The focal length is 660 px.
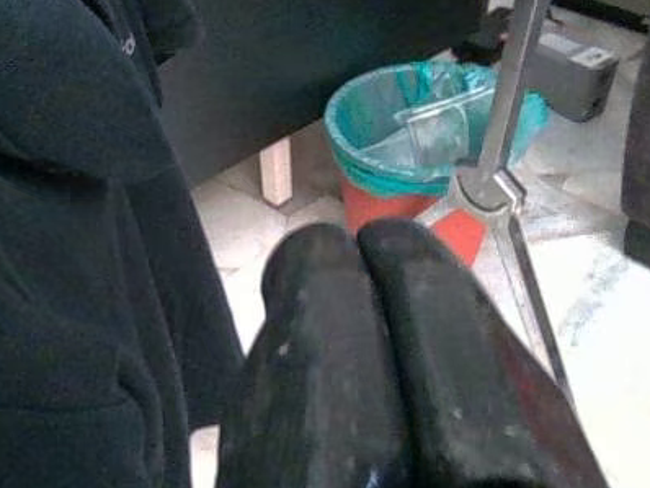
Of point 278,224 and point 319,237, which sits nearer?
point 319,237

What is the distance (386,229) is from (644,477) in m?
0.87

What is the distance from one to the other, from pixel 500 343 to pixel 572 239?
1.09 meters

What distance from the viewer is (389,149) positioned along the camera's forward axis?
92.6 centimetres

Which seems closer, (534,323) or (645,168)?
(534,323)

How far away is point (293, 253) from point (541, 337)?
2.449 feet

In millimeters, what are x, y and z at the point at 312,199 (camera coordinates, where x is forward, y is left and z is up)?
(1149, 24, 76)

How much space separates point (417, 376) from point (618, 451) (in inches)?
35.00

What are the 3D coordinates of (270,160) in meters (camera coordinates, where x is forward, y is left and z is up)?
(1.069, 0.091, 0.135)

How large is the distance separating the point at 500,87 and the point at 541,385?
2.023 feet

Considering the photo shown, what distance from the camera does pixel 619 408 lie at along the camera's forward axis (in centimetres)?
88.3

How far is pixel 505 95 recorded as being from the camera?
2.135 feet

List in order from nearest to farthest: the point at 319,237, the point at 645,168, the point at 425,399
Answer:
the point at 425,399, the point at 319,237, the point at 645,168

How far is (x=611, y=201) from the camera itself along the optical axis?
3.762 feet

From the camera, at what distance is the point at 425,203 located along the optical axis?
849 mm

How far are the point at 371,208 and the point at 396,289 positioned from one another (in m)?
0.82

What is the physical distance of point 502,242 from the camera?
747mm

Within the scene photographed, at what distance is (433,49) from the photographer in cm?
106.9

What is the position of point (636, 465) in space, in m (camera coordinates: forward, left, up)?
(0.831, -0.372, -0.268)

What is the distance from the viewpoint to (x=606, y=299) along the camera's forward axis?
1.00 meters

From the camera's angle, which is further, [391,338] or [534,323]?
[534,323]

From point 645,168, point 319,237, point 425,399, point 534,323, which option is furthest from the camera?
point 645,168

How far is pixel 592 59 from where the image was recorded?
123.4 cm
